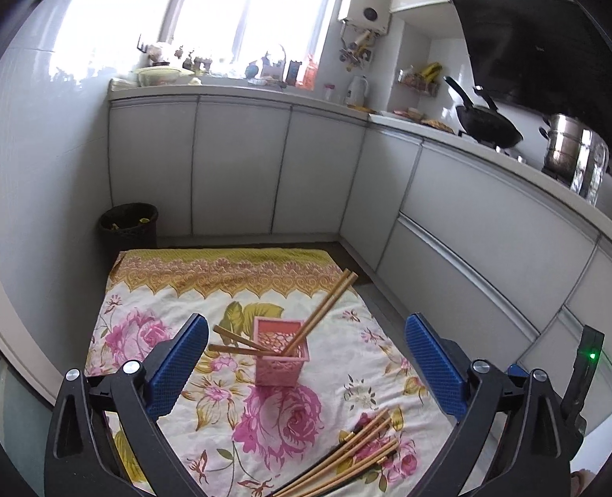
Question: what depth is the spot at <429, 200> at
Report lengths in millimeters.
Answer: 809 mm

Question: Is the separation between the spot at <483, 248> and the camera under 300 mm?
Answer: no

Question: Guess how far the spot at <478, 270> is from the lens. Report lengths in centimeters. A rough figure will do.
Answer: 63 cm

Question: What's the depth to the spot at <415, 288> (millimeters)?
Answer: 892 mm

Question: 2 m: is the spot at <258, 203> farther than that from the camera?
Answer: no

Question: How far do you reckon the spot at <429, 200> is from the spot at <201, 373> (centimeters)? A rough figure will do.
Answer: 88 cm

